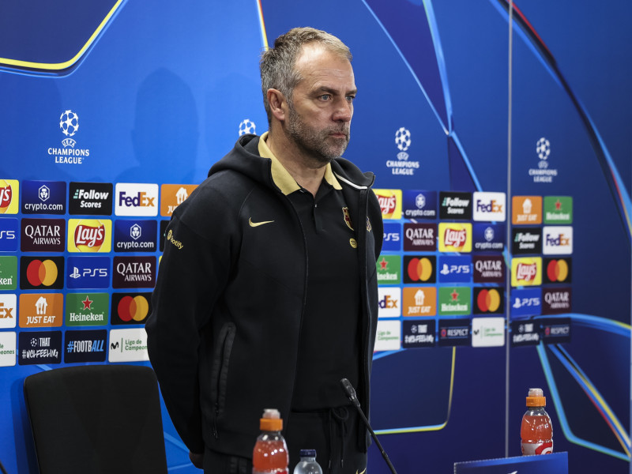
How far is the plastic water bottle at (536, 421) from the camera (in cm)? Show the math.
Edges: (535, 388), (537, 454)
Physical span: about 12.5 cm
Span in pixels = sqrt((537 - 535)^2 + (454 - 388)^2) = 66 px
Focal length: about 2020 px
Depth = focal length * physical span / span in pixels = 2020 * 12.5 / 66 = 382.6 cm
